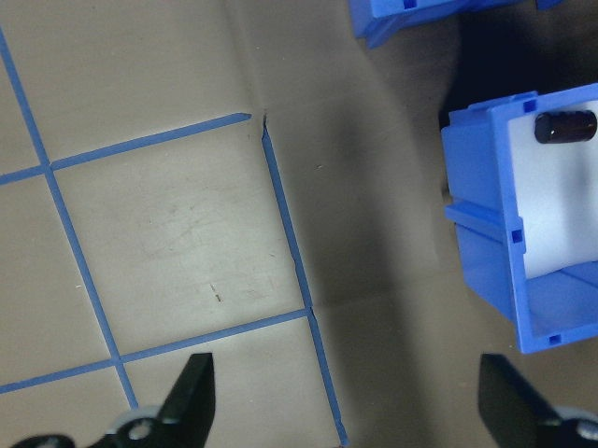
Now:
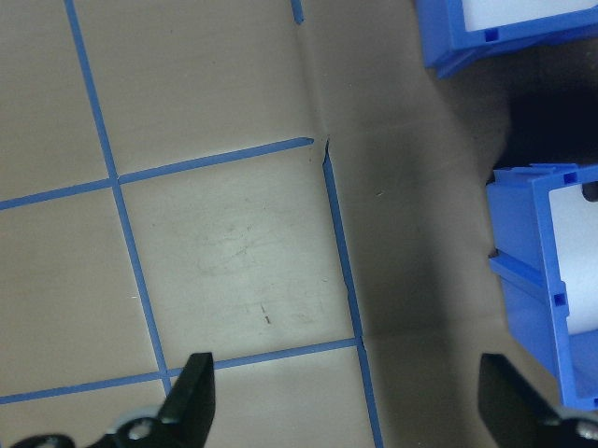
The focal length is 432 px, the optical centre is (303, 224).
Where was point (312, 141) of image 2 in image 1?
[249, 116]
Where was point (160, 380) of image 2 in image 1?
[113, 367]
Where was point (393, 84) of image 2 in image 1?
[326, 55]
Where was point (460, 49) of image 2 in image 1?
[382, 16]
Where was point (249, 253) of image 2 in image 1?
[194, 233]
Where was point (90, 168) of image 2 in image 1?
[18, 155]
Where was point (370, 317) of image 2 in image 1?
[319, 287]
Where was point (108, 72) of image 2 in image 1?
[29, 53]
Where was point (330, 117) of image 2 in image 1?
[265, 91]
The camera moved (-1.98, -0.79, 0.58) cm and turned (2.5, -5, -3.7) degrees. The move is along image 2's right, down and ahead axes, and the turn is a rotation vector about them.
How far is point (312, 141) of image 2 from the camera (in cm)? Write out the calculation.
Match in image 1: (249, 116)
Lens distortion: small
Corrected for the turn = (249, 116) rotated by (-2.5, 5, 3.7) degrees = (294, 134)
Shift in x = 294 - 312 = -18 px
Pixels from centre = 294 - 303 = -9 px
Depth = (focal length × move right - pixels from centre × move ahead) / shift = (432 × (-1.98) - (-9) × 0.58) / (-18) = (-855.36 - (-5.22)) / (-18) = -850.14 / (-18) = 47.2 cm
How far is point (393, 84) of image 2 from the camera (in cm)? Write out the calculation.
Match in image 1: (326, 55)
Lens distortion: small
Corrected for the turn = (326, 55) rotated by (-2.5, 5, 3.7) degrees = (374, 78)
Shift in x = 374 - 393 = -19 px
Pixels from centre = 374 - 303 = 71 px
Depth = (focal length × move right - pixels from centre × move ahead) / shift = (432 × (-1.98) - 71 × 0.58) / (-19) = (-855.36 - 41.18) / (-19) = -896.54 / (-19) = 47.2 cm
